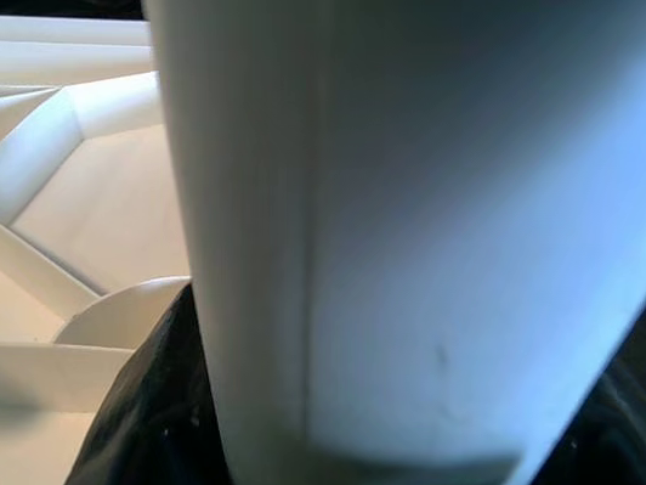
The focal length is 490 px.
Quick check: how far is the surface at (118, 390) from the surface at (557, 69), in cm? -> 6.2 centimeters
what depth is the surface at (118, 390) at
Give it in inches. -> 2.5 inches
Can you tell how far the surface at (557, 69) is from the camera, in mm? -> 41 millimeters
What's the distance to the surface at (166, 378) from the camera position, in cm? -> 6.1 centimeters
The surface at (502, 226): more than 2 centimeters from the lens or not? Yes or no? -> yes
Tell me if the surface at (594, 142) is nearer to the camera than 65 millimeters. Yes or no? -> yes
